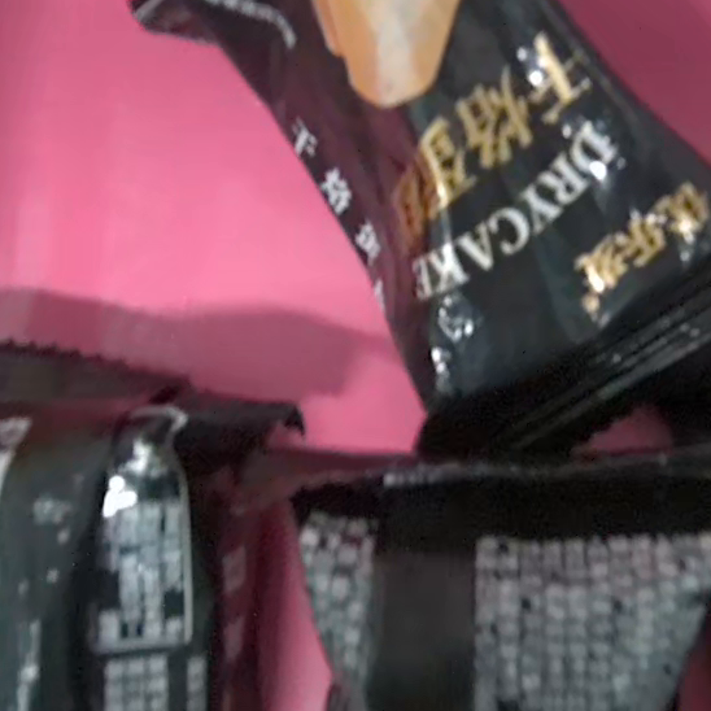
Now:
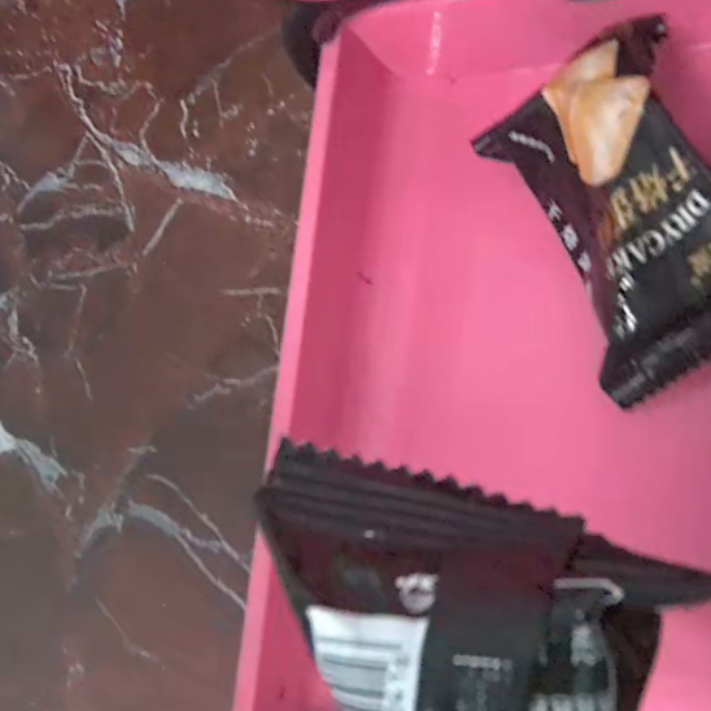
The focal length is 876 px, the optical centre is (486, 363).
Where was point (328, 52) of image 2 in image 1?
out of view
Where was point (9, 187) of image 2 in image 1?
out of view
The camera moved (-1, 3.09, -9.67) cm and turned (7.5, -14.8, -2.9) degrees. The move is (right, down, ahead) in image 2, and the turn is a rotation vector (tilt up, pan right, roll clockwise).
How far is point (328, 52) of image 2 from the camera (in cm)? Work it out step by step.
Same point in image 1: out of view, so can't triangulate
Depth ≈ 22.3 cm
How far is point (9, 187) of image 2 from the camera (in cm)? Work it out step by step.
Same point in image 1: out of view, so can't triangulate
Depth ≈ 33.7 cm
